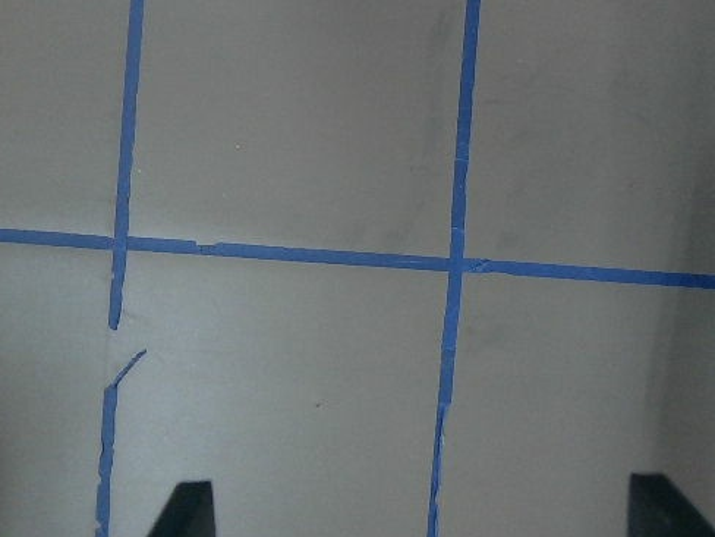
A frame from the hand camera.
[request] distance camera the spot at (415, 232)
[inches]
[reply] 20 inches
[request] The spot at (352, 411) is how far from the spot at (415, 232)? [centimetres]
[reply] 14 centimetres
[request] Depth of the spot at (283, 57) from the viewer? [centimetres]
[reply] 49 centimetres
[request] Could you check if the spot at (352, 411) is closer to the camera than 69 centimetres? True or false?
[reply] true
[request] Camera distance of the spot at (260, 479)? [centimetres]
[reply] 51 centimetres
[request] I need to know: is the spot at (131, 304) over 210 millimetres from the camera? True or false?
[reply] true
